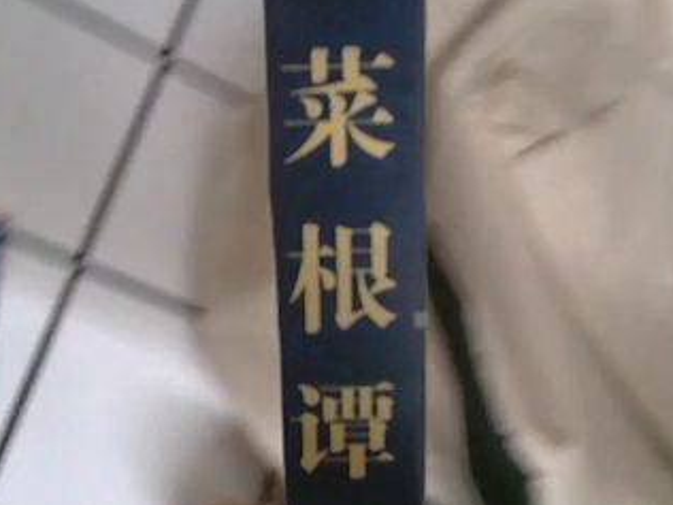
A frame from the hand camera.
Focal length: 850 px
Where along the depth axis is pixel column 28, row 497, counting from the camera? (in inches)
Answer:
11.4 inches
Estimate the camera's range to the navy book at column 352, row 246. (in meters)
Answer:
0.049 meters
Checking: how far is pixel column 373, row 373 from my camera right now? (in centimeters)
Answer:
5.0 centimeters
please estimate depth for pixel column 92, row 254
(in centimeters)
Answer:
32.8 centimeters
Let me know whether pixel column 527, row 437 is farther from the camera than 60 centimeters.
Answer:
no
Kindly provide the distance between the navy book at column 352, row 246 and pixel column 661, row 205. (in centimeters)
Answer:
40.0 centimeters
